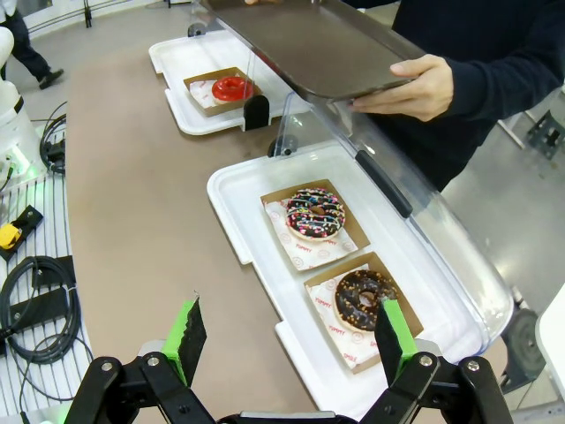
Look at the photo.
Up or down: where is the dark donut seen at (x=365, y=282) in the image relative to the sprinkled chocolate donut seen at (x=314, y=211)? down
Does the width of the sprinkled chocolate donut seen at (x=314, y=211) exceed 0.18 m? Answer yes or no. no
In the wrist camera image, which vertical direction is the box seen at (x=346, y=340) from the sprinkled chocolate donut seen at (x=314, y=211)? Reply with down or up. down
